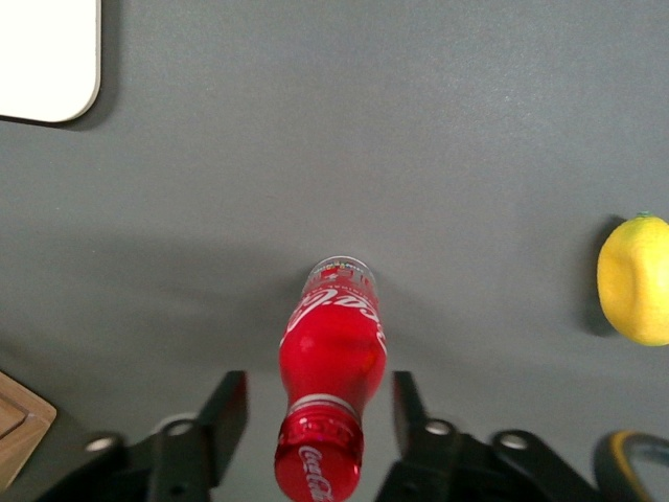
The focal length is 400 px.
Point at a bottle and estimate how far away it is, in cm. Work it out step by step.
Location: (332, 344)
Opposite edges: (281, 377), (379, 381)
Apparent size = sqrt((379 - 281)^2 + (381 - 377)^2) = 98 px
True size ≈ 4.1 cm
Depth = focal length * true size / apparent size = 400 * 4.1 / 98 = 16.7 cm
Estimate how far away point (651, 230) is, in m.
0.248
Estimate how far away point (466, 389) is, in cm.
30.9
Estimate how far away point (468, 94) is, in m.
0.264
